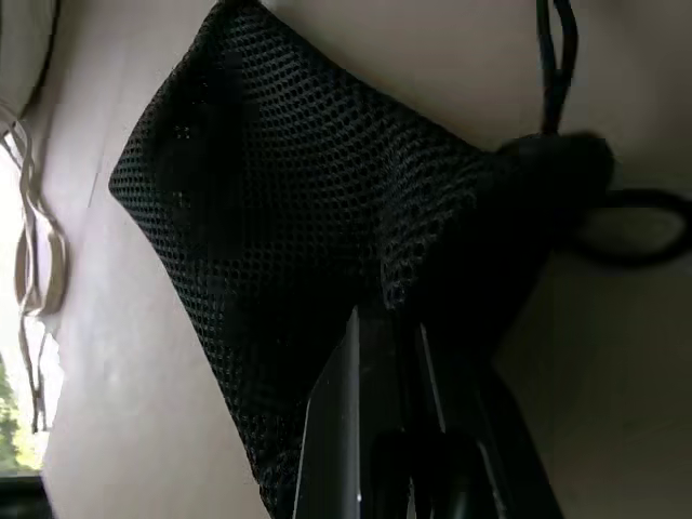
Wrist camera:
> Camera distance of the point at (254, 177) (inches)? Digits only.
6.0
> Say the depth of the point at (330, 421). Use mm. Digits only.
63
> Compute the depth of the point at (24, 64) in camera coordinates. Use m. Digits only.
0.364
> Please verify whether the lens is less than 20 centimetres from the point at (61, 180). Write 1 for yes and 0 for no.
0
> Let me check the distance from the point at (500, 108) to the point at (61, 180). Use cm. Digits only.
34.9
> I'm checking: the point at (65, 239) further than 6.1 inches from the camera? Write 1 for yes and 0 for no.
1
